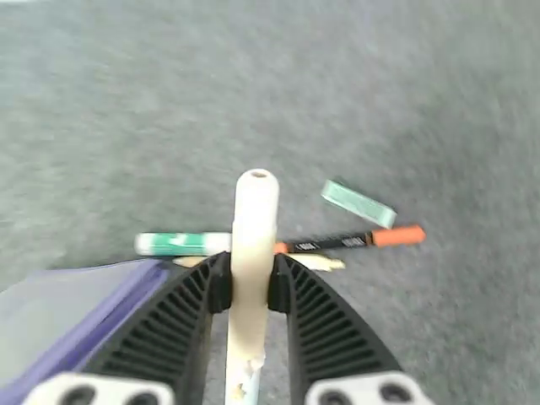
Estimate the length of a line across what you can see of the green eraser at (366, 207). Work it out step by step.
Actual span ~ 6.6 cm
Opposite edges: (323, 188), (394, 221)
Span in pixels = sqrt((394 - 323)**2 + (221 - 188)**2) = 78 px
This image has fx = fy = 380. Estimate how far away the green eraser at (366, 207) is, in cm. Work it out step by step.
Distance from the camera = focal length * actual span / span in pixels = 380 * 6.6 / 78 = 32.2 cm
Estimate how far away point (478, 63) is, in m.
0.345
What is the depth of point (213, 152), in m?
0.359
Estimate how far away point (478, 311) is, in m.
0.301
